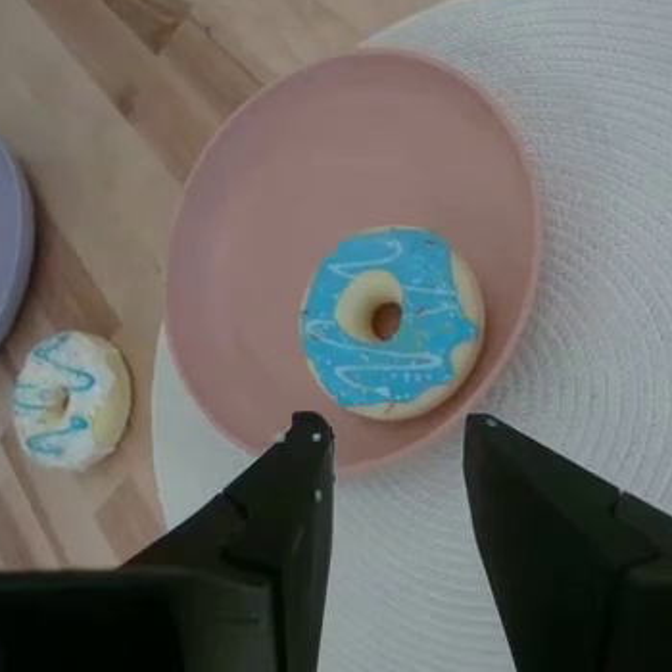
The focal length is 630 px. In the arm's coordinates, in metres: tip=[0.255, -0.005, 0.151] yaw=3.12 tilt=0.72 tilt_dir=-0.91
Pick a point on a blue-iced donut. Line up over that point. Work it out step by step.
Blue-iced donut: at (392, 321)
Spot straight below the gripper: (565, 441)
Gap right in the image ≈ -0.067 m
Gap up in the image ≈ 0.052 m
Image right, in the arm's axes = (cos(yaw), sin(yaw)) = (cos(3.12), sin(3.12)) = (-1.000, 0.022)
Image up, in the arm's axes = (-sin(yaw), cos(yaw)) = (-0.022, -1.000)
Move = gap right × image right + gap up × image up = -0.067 × (-1.000, 0.022) + 0.052 × (-0.022, -1.000) = (0.066, -0.053) m
New position = tip + move = (0.255, -0.005) + (0.066, -0.053) = (0.321, -0.058) m
Length of the move = √(0.066² + (-0.053)²) = 0.085 m
Lined up before moving (within 0.02 m)? 0.085 ≥ 0.02, so no
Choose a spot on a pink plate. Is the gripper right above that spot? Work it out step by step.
Pink plate: at (252, 231)
Spot straight below the gripper: (565, 441)
Gap right in the image ≈ -0.150 m
Gap up in the image ≈ 0.110 m
Image right, in the arm's axes = (cos(yaw), sin(yaw)) = (cos(3.12), sin(3.12)) = (-1.000, 0.022)
Image up, in the arm's axes = (-sin(yaw), cos(yaw)) = (-0.022, -1.000)
Move = gap right × image right + gap up × image up = -0.150 × (-1.000, 0.022) + 0.110 × (-0.022, -1.000) = (0.148, -0.113) m
New position = tip + move = (0.255, -0.005) + (0.148, -0.113) = (0.403, -0.118) m
Length of the move = √(0.148² + (-0.113)²) = 0.186 m
Lined up (within 0.02 m)? 0.186 ≥ 0.02, so no
